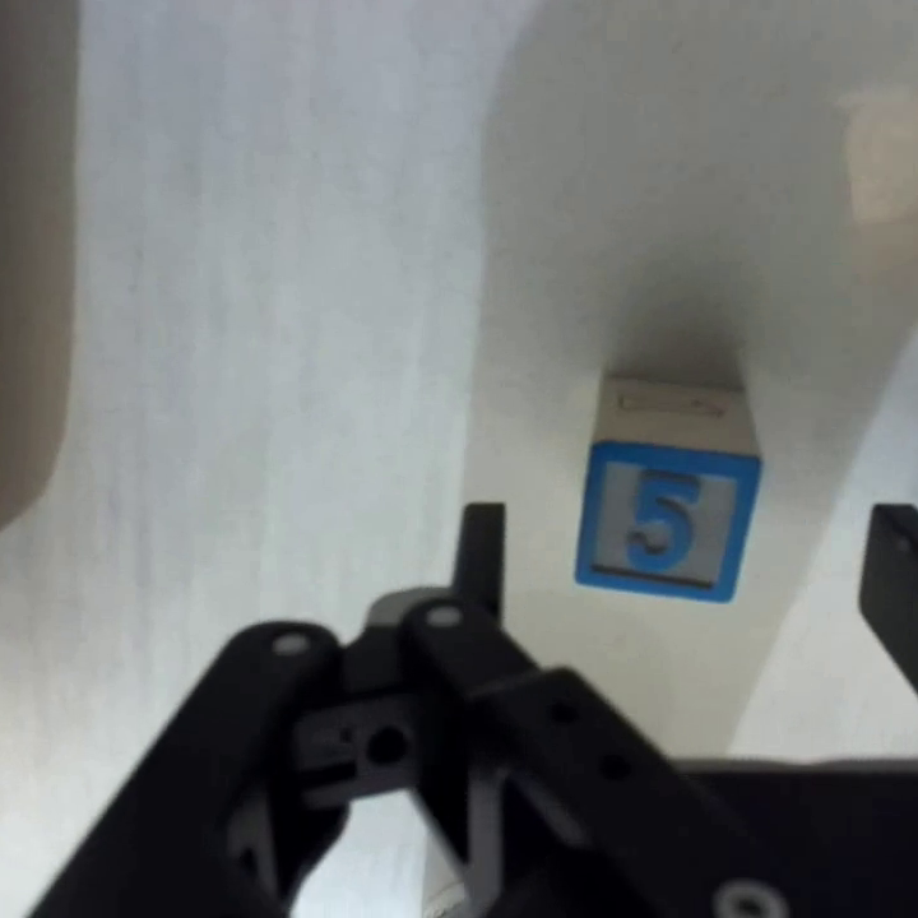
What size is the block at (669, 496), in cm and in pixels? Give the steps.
Actual size: about 3.9 cm
Edge pixels: (657, 595), (684, 387)
Size in pixels = sqrt((684 - 657)^2 + (595 - 387)^2) = 210 px
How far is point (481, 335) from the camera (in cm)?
18.4
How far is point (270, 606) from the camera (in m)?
0.219
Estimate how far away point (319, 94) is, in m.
0.168
